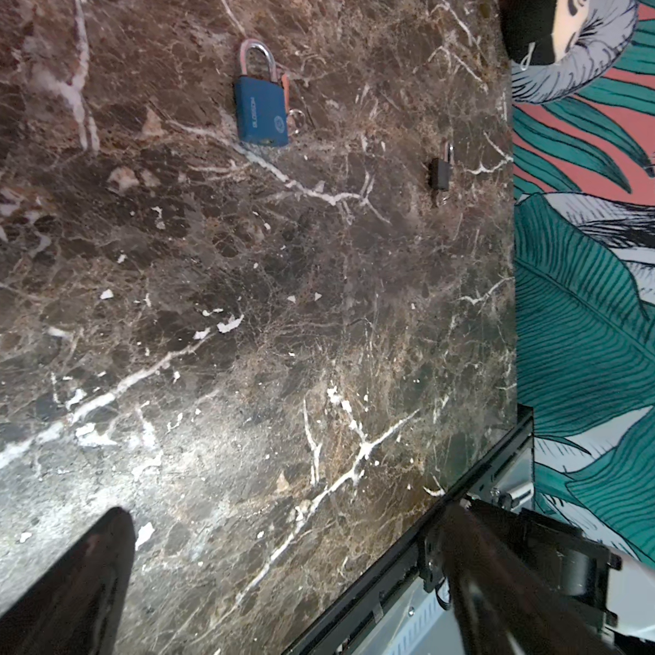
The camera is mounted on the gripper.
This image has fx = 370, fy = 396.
Using a heat-style depth colormap where near is light and far is dark, would the silver shackle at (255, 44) or the small black padlock at (441, 167) be the lighter patch? Answer the small black padlock at (441, 167) or the silver shackle. -> the silver shackle
Dragging a cursor across the photo from the left edge to the right edge, which would it pass first, the small black padlock at (441, 167) or the silver shackle? -> the silver shackle
If the arm drove the camera straight at either of the silver shackle or the small black padlock at (441, 167) at the same speed, which would leave less time to stop before impact? -> the silver shackle
If the image is revealed gradually from the bottom up, which of the silver shackle or the small black padlock at (441, 167) appears first? -> the small black padlock
Once the photo is flipped top to bottom, which side of the frame holds the small black padlock at (441, 167), left or right? -> right
